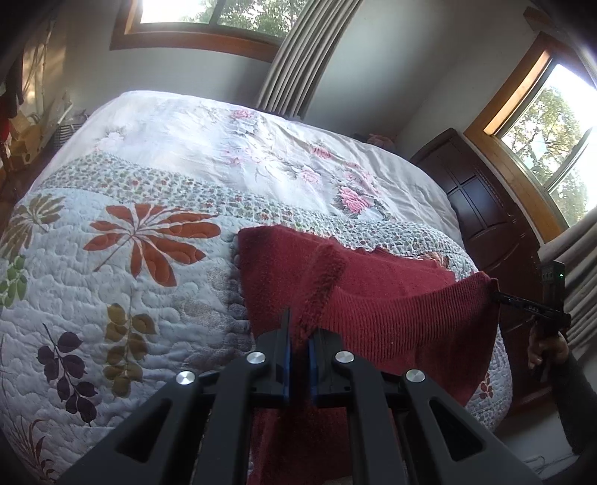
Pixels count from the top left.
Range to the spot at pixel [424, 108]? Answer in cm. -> roughly 149.9 centimetres
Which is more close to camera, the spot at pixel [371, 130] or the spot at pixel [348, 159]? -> the spot at pixel [348, 159]
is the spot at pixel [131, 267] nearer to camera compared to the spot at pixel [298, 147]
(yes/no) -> yes
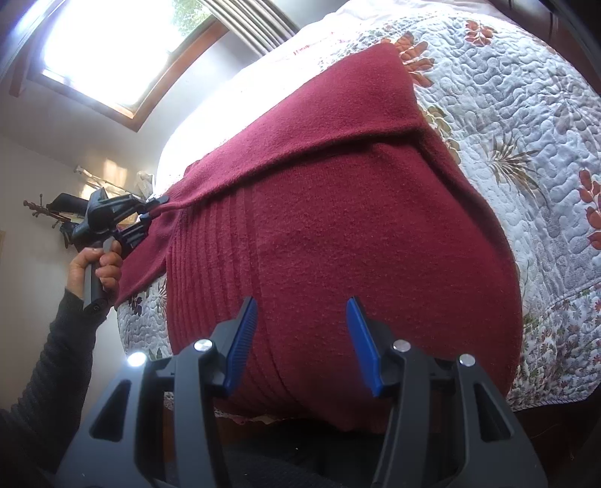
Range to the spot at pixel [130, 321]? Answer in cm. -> roughly 43.5 centimetres
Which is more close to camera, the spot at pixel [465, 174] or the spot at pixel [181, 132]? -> the spot at pixel [465, 174]
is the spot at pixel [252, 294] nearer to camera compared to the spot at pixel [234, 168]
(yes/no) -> yes
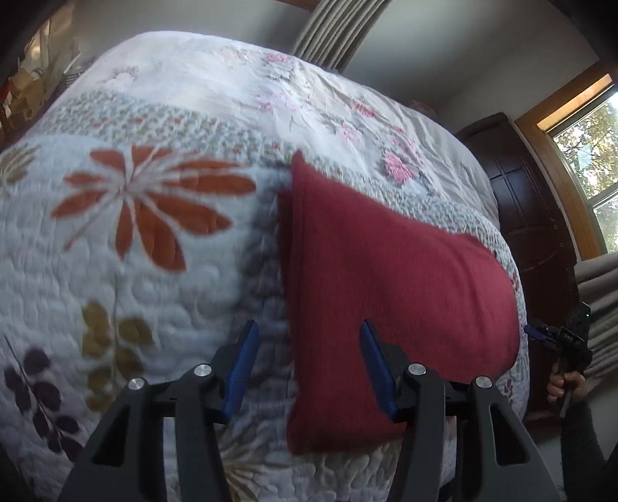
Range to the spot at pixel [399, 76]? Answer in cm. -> roughly 124.8 centimetres
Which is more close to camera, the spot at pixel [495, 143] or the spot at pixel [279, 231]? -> the spot at pixel [279, 231]
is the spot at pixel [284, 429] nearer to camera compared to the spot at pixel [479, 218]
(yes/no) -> yes
